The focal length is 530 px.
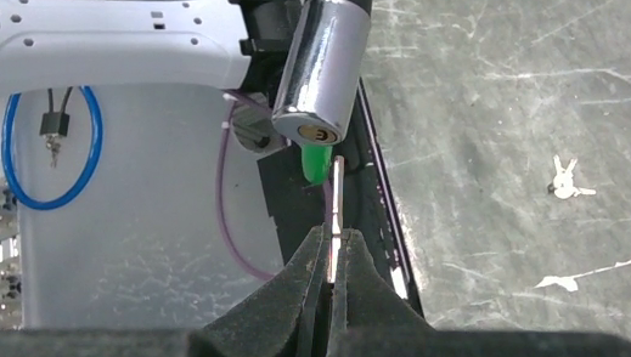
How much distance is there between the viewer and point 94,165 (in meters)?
0.690

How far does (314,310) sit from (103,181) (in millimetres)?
650

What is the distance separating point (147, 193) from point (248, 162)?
14.3 cm

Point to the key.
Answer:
(334, 202)

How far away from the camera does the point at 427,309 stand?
1.560 feet

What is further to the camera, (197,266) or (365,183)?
(197,266)

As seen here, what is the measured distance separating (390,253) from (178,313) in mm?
252

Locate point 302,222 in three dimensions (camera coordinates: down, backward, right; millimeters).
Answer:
(45, -540, -12)

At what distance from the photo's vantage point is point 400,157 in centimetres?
51.4

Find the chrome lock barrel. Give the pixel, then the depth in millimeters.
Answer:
(321, 64), 145 millimeters

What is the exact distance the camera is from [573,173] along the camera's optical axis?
1.442ft

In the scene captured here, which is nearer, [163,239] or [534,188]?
[534,188]

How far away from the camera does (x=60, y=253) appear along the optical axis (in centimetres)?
69.3

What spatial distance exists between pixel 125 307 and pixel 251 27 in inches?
14.69

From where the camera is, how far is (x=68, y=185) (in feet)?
2.314

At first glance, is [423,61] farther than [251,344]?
Yes

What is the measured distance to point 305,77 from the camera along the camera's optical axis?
14.5 centimetres

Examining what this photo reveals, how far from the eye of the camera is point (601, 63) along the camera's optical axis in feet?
1.458

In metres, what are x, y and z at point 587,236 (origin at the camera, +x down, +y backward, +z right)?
(0.049, -0.426, 0.229)
